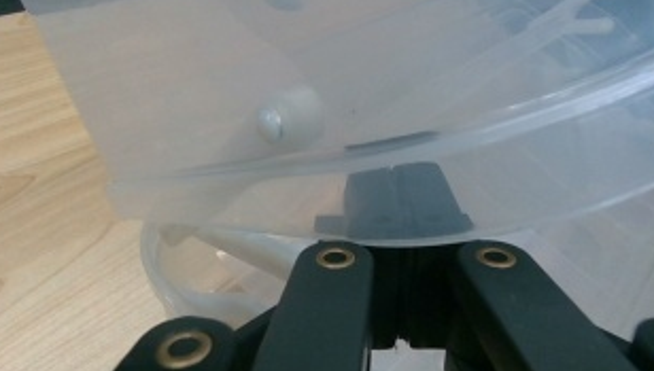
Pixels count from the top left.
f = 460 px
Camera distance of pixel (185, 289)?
0.284 m
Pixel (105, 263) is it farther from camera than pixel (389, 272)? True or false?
true
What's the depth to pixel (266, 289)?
0.293 m
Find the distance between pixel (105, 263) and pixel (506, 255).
0.262 m
